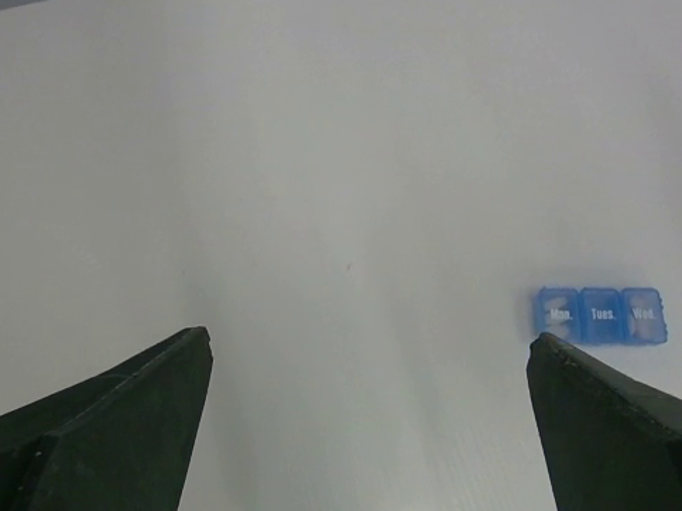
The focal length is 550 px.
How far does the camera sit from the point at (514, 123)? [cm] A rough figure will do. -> 45 cm
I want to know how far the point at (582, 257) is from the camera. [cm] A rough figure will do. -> 40 cm
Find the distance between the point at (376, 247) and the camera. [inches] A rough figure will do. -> 16 in
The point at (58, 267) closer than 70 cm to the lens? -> Yes
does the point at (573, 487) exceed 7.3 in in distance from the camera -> No
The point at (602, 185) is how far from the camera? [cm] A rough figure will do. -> 42 cm
